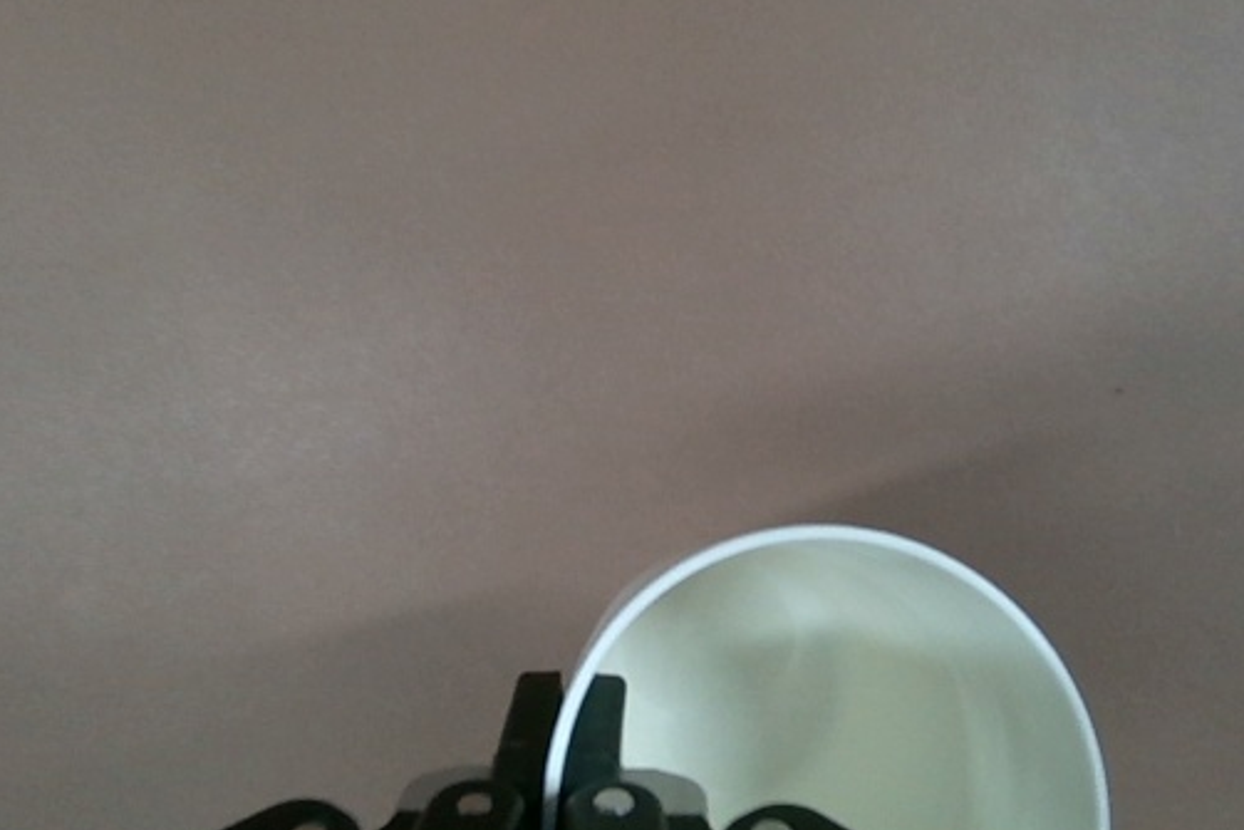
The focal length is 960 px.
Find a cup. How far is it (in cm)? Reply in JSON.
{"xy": [836, 670], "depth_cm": 20.3}
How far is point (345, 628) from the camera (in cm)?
30.4
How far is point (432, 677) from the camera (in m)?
0.304
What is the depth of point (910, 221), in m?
0.307
